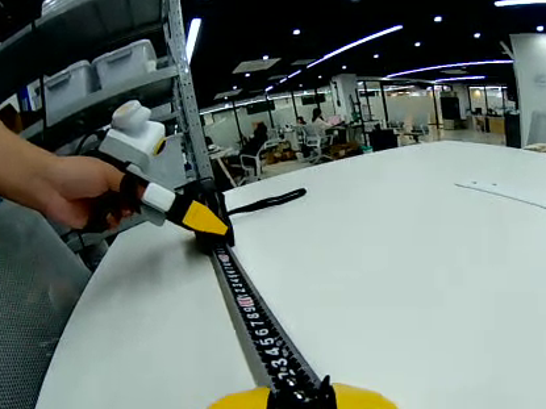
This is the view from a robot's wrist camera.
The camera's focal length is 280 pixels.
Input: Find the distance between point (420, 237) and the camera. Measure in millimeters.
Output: 241
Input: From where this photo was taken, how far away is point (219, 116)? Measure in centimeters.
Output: 591.6
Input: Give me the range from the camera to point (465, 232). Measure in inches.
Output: 9.0
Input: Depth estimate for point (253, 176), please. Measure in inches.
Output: 181.7
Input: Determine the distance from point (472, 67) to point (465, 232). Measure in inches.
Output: 278.3
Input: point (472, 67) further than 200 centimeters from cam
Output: yep
